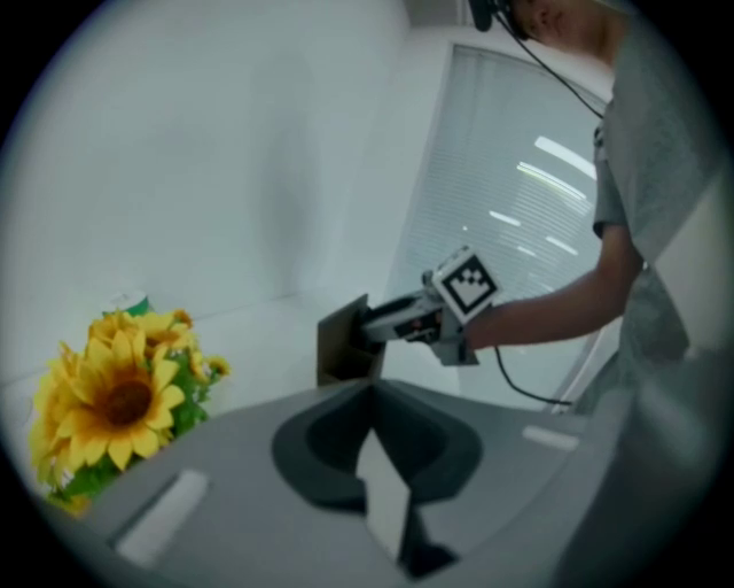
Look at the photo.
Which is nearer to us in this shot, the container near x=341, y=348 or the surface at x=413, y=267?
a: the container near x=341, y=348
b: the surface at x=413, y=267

a: the container near x=341, y=348

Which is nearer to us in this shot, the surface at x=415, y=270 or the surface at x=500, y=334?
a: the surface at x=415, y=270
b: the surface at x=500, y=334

b: the surface at x=500, y=334

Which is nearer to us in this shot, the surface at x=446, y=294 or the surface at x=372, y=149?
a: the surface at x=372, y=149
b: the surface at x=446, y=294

b: the surface at x=446, y=294

